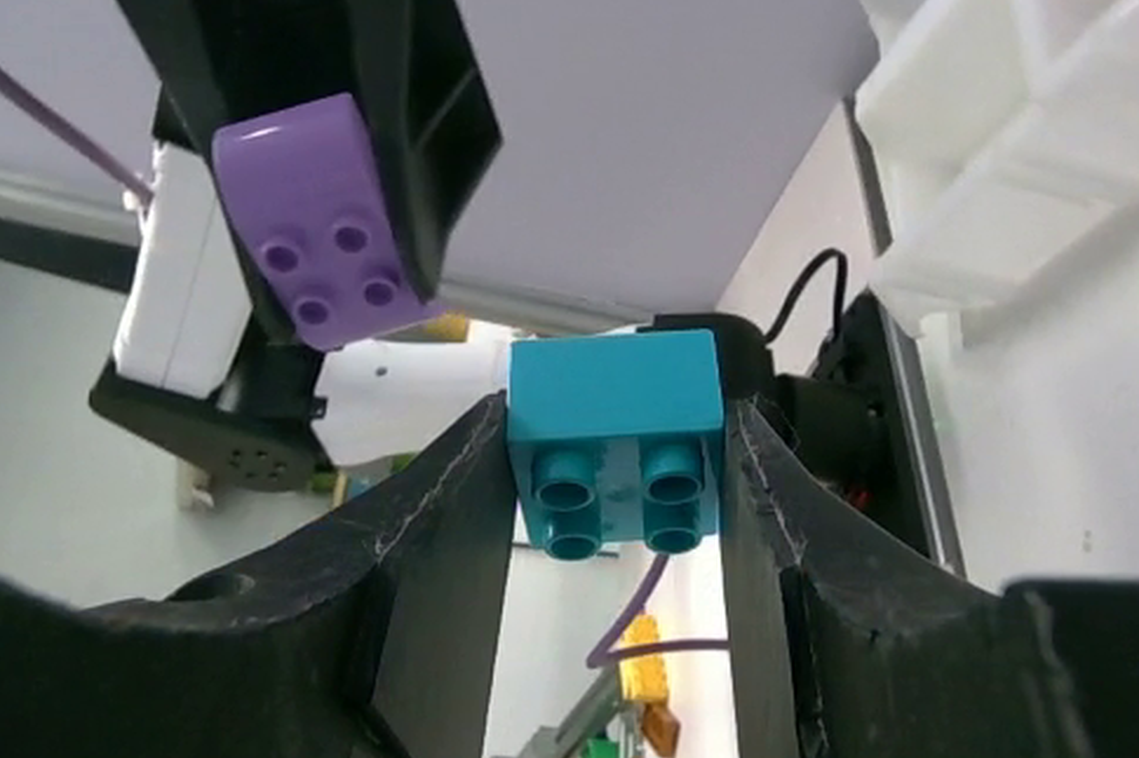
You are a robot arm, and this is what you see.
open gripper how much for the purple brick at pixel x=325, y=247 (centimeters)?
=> 3.2cm.
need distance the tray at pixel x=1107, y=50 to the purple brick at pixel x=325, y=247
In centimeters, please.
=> 27.3cm.
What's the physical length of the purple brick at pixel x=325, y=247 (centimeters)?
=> 5.5cm.
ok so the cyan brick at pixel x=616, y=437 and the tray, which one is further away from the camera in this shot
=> The tray.
